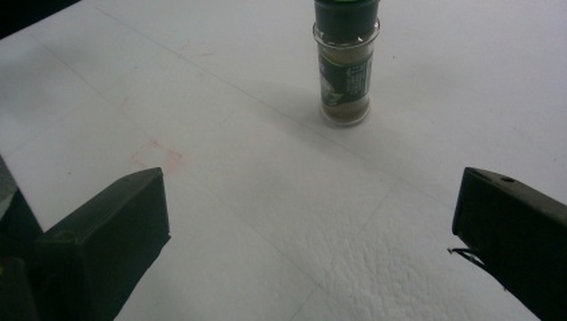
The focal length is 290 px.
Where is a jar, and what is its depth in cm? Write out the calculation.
Position in the image: (344, 66)
Endpoints: (318, 62), (371, 62)
Size in the image = 371 - 318 = 53 px
Real size ≈ 3.5 cm
Distance from the camera = focal length * real size / size in the image = 290 * 3.5 / 53 = 19.2 cm
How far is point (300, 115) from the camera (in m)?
0.255
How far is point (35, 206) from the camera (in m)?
0.242
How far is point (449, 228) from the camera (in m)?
0.182
